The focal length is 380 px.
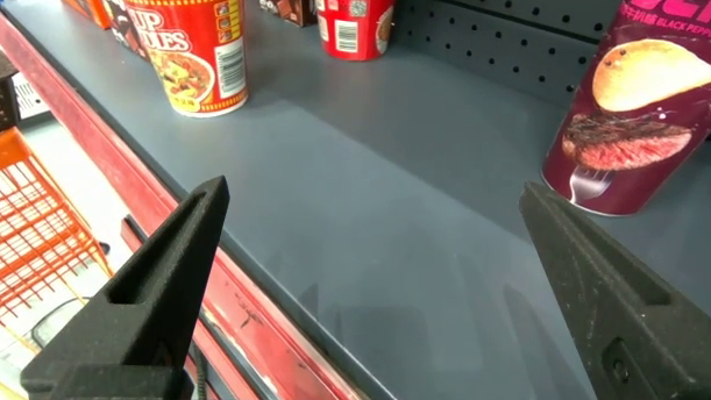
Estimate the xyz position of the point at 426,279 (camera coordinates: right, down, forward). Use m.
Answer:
(0.040, 0.045, 0.214)

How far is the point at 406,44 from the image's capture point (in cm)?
44.1

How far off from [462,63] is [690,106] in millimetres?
236

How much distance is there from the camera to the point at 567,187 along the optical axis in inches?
10.02

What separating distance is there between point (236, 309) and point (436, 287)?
11.5cm

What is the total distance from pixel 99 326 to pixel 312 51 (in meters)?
0.41

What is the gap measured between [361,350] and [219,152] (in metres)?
0.19

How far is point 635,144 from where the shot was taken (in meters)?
0.21

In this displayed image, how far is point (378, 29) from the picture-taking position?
393mm

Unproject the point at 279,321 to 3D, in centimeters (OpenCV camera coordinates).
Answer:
(-4.0, 6.4, 19.8)

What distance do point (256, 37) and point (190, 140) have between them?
0.21 m

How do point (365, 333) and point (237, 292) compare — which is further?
point (237, 292)

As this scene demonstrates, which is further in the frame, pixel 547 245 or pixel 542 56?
pixel 542 56

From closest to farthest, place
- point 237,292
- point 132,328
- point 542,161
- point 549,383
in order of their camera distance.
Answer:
point 132,328, point 549,383, point 237,292, point 542,161

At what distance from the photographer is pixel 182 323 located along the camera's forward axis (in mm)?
87

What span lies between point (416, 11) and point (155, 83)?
28.0 centimetres

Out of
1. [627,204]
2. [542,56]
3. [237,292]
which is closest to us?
[237,292]

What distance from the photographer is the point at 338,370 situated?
180mm

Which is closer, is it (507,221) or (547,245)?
(547,245)

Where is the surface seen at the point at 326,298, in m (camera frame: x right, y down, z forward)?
(-0.016, 0.053, 0.204)

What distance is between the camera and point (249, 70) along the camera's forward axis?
391 mm

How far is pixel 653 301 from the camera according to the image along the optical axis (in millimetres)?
81

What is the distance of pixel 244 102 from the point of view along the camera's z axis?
345 millimetres
